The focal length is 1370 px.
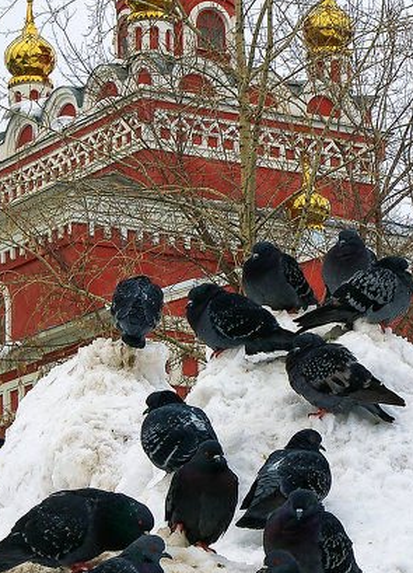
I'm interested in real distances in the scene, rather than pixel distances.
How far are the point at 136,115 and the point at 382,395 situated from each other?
7.16 metres

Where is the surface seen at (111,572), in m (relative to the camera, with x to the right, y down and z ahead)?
(-0.36, 1.08, 5.21)

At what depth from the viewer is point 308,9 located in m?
13.3

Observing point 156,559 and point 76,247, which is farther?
point 76,247

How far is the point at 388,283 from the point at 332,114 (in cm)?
590

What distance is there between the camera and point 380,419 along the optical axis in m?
7.26

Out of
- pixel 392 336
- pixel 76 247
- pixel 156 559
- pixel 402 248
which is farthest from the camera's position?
pixel 76 247

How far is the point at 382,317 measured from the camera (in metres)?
8.14

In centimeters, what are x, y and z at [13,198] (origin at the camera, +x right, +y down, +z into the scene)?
(-237, -109, 1693)

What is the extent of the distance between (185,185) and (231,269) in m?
0.93

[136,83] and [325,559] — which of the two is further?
[136,83]

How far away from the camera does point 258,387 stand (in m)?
7.81

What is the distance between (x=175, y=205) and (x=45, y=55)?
18315 millimetres

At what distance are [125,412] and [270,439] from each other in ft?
4.79

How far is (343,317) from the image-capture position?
26.3 ft

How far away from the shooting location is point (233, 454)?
7.18 m

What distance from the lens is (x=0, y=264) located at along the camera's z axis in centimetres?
2559

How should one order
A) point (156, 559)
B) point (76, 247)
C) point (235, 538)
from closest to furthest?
point (156, 559) < point (235, 538) < point (76, 247)

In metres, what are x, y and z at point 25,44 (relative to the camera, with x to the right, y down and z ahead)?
(-4.00, -5.37, 30.43)

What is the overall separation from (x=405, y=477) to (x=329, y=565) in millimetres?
1421

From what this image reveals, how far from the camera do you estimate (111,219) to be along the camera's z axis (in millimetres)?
18731

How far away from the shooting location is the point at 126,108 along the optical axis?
13.6m

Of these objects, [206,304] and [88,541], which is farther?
[206,304]
